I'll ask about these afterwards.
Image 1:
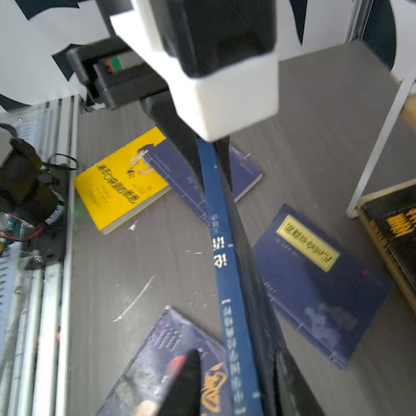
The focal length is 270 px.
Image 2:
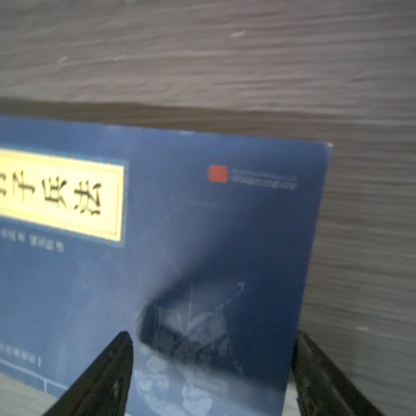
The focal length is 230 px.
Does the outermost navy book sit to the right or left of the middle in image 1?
right
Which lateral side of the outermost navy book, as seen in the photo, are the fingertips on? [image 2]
right
